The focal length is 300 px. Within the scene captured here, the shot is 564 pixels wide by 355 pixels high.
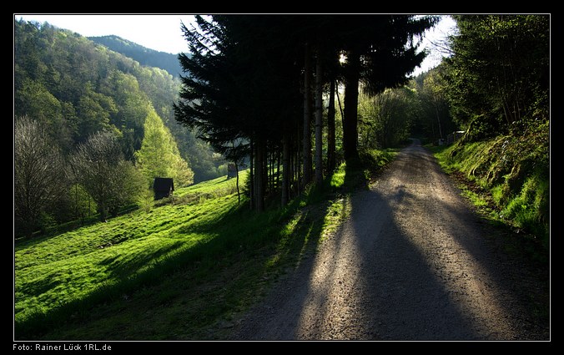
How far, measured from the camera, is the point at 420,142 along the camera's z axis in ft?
196

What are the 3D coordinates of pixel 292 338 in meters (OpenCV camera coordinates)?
(0.13, 1.94, 3.61)

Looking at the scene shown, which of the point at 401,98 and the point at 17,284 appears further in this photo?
the point at 401,98

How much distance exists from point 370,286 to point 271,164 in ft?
66.8

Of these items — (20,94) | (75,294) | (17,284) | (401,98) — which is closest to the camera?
(75,294)

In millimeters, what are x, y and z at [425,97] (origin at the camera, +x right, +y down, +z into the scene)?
(24313, -13531, 50625)

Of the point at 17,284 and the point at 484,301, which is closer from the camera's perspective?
the point at 484,301

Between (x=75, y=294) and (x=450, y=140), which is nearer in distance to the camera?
(x=75, y=294)

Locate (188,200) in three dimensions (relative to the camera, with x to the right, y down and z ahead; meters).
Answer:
(-13.30, 3.34, 42.84)

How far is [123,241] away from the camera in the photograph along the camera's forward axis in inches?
1032

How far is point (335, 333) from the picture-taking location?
3631 mm

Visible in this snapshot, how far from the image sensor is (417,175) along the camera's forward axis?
1409cm

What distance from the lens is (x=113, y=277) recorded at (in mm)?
15102

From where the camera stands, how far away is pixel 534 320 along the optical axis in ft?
12.2

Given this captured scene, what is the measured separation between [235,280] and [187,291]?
931 mm

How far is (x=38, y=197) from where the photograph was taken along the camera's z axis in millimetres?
33188

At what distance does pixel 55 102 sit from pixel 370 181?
92874 millimetres

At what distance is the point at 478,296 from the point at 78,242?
32978mm

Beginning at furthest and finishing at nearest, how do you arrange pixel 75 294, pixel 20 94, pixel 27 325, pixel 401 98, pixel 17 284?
1. pixel 20 94
2. pixel 401 98
3. pixel 17 284
4. pixel 75 294
5. pixel 27 325

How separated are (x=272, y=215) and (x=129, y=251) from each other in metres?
14.9

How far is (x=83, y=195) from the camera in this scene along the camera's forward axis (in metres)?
40.6

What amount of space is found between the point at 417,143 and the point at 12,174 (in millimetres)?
60566

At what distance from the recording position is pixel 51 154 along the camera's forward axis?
3847 cm
